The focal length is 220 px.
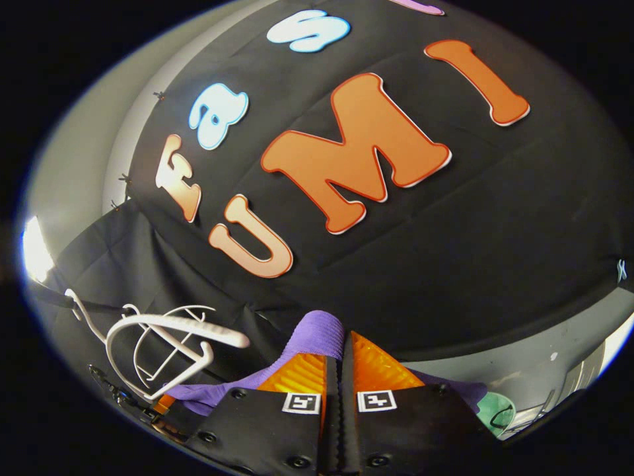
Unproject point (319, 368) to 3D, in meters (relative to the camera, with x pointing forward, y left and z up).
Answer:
(0.086, 0.000, -0.073)

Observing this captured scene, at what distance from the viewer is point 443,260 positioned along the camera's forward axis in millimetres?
544

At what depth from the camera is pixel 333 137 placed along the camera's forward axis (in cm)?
45.2

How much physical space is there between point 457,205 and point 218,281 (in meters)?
1.024

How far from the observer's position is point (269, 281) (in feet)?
2.654

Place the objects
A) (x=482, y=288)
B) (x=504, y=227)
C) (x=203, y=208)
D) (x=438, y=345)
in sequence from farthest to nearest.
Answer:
(x=438, y=345) → (x=203, y=208) → (x=482, y=288) → (x=504, y=227)

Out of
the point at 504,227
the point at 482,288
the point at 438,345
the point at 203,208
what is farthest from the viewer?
the point at 438,345

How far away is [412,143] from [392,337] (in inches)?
35.47

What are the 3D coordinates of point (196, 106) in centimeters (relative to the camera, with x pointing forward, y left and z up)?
(50.2, 43.0, 51.2)

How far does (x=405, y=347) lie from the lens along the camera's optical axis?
2.898 feet

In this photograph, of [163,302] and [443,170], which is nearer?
[443,170]

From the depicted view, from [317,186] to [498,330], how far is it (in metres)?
1.060

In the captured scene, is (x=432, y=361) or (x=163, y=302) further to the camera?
(x=432, y=361)

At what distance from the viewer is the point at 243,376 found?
775 mm

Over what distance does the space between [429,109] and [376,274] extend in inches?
21.90

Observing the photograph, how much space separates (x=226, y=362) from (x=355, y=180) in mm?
1029

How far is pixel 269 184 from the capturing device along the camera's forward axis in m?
0.575

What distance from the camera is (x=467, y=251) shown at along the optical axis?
0.500 m

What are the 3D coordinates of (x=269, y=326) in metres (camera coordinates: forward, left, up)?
(1.009, 0.258, -0.524)

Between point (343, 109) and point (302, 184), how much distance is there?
9.73 inches

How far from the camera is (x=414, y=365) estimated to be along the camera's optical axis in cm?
101.1

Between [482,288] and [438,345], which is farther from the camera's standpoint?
[438,345]

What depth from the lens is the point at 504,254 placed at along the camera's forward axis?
0.456 metres
